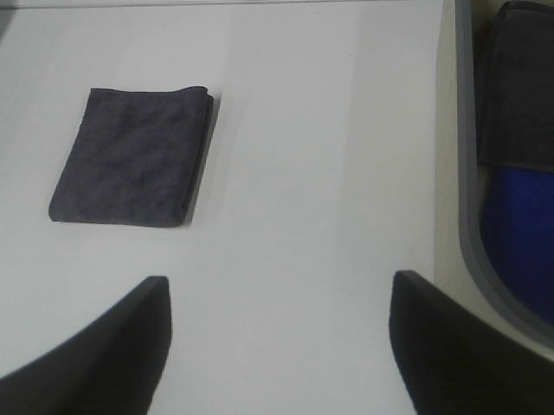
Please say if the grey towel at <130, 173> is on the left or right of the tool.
left
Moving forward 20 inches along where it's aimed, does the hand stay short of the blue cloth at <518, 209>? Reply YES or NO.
NO.
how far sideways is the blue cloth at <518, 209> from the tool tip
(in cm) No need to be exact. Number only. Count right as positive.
21
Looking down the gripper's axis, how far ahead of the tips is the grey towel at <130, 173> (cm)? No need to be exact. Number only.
33
